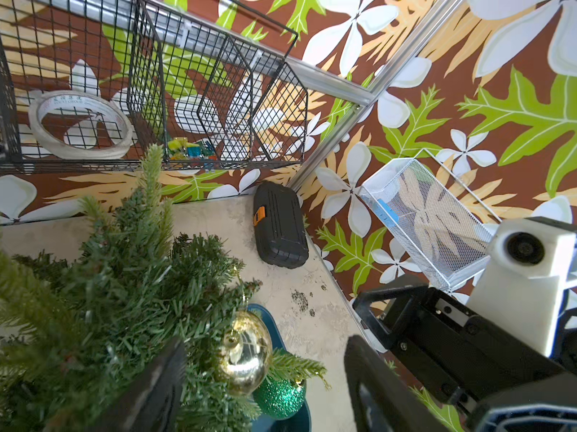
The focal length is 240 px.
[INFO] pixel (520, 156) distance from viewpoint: 0.516 m
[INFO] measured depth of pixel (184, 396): 0.146 m
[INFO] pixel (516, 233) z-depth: 0.184 m
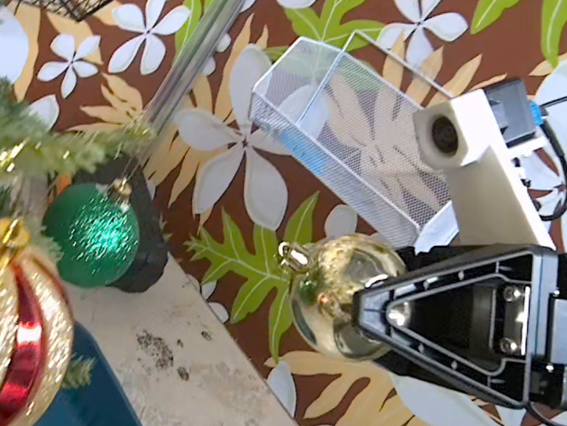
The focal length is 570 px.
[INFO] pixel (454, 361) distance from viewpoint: 0.264 m
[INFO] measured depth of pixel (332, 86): 0.828 m
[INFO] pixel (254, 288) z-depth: 0.900 m
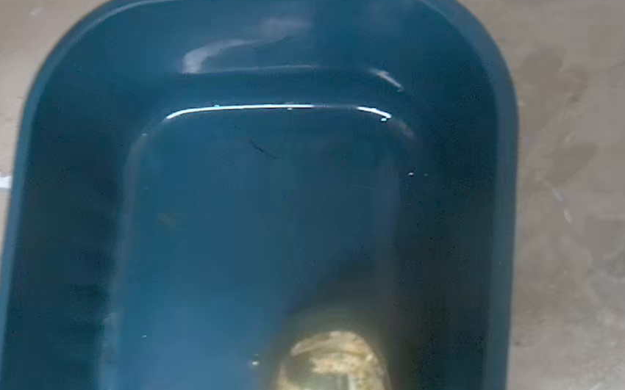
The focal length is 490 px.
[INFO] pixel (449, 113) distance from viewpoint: 0.193 m
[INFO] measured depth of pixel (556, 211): 0.217 m
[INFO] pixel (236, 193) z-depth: 0.224 m
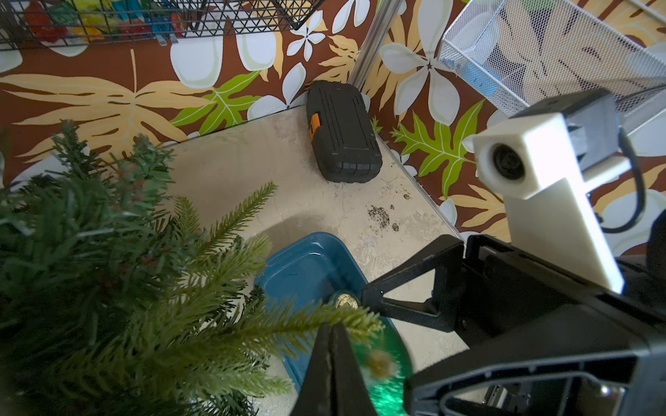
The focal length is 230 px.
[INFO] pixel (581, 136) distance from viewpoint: 0.100 m
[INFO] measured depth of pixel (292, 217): 0.463 m
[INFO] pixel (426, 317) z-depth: 0.162 m
